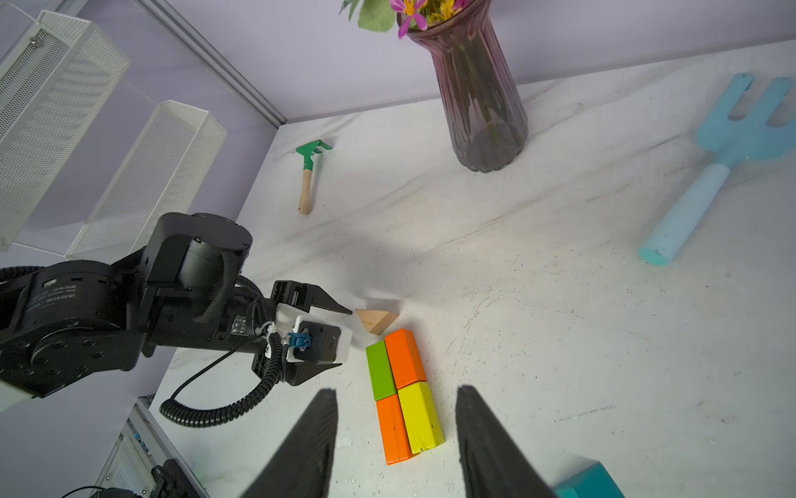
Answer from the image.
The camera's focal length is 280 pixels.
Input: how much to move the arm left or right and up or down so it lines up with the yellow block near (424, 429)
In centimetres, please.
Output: right: 3.2 / down: 21.2
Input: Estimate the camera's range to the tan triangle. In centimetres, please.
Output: 37.5
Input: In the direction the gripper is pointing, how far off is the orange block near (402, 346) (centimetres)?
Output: 19.3
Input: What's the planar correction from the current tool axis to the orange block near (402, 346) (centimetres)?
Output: right: 0.9 / down: 17.2
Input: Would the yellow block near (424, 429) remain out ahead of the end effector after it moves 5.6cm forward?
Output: yes
